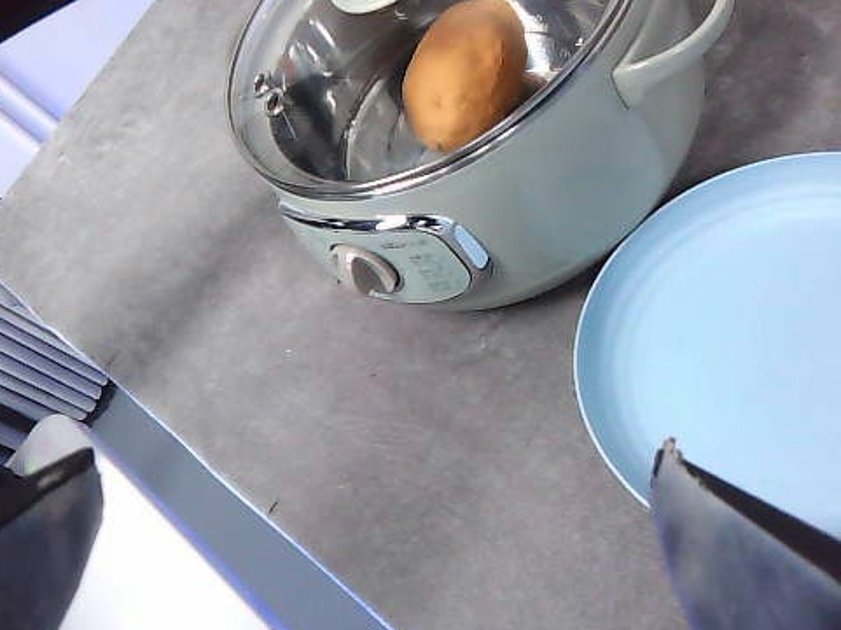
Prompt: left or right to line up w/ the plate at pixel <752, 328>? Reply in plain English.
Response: Compared with the jaws, the plate at pixel <752, 328> is off to the right.

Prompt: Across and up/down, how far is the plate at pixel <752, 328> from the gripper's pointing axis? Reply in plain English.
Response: In the gripper's frame, pointing the fingers straight at the plate at pixel <752, 328> calls for a shift of 18.0 cm to the right and 7.0 cm down.

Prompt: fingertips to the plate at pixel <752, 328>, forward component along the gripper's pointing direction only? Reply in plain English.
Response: The axial distance from the jaws to the plate at pixel <752, 328> is 23.7 cm.

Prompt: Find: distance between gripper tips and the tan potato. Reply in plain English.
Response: Right now, the tan potato is 33.8 cm from the gripper tips.

